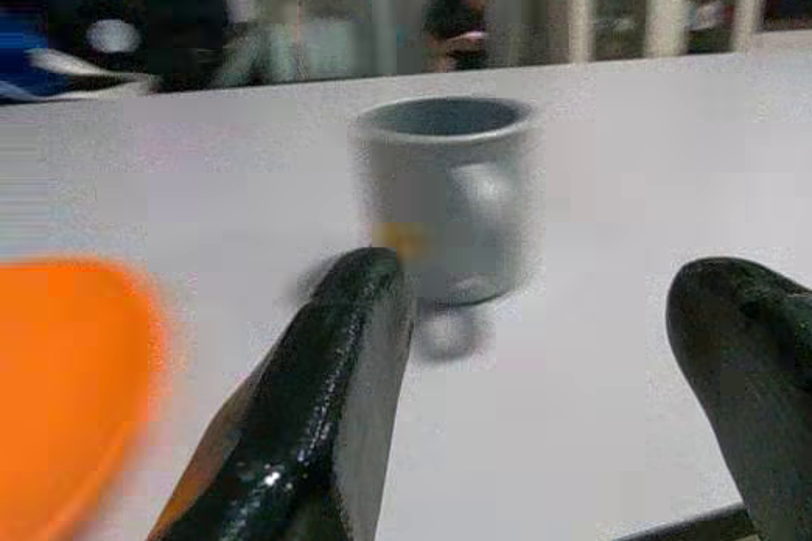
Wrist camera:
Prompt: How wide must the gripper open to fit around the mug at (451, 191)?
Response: Probably around 7.4 cm.

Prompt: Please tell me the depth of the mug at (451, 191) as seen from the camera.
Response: Roughly 26.7 cm from the viewpoint.

